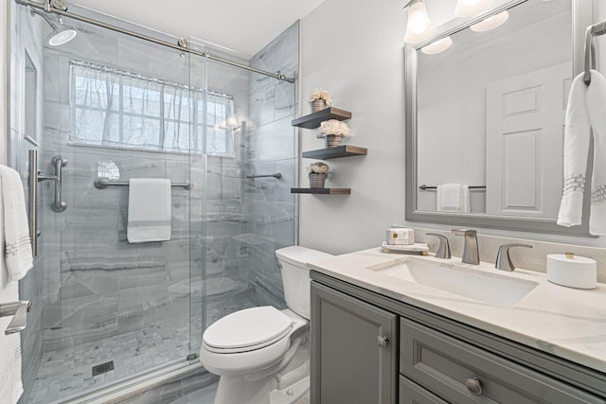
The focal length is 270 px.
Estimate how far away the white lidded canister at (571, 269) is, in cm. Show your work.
Endpoints: (546, 267), (597, 274)
Actual size ≈ 14.6 cm
Size in the image = √((597 − 546)² + (274 − 267)²) = 51 px
Distance from the camera = focal length × actual size ÷ size in the image = 270 × 14.6 ÷ 51 = 77.3 cm
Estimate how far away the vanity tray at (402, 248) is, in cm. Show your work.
Endpoints: (381, 247), (429, 249)
Actual size ≈ 21.2 cm
Size in the image = √((429 − 381)² + (249 − 247)²) = 48 px
Distance from the camera = focal length × actual size ÷ size in the image = 270 × 21.2 ÷ 48 = 119.2 cm
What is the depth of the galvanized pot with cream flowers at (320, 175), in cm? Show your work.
Endpoints: (318, 161), (318, 188)
Actual size ≈ 17.1 cm
Size in the image = 188 − 161 = 27 px
Distance from the camera = focal length × actual size ÷ size in the image = 270 × 17.1 ÷ 27 = 171.0 cm
